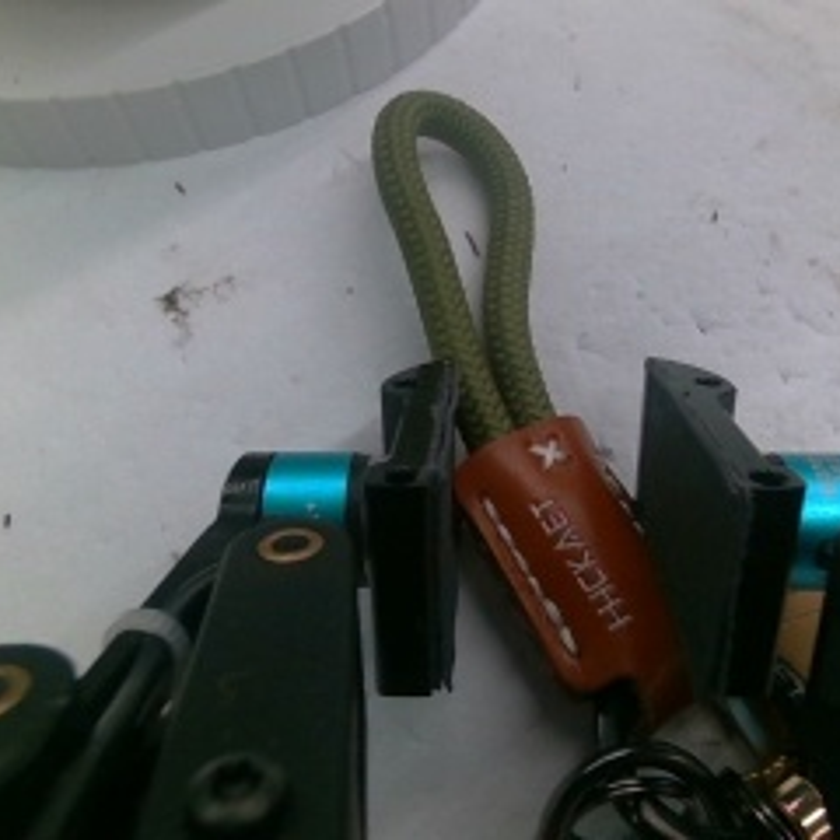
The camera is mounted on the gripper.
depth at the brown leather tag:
9.1 cm
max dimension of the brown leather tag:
3.7 cm
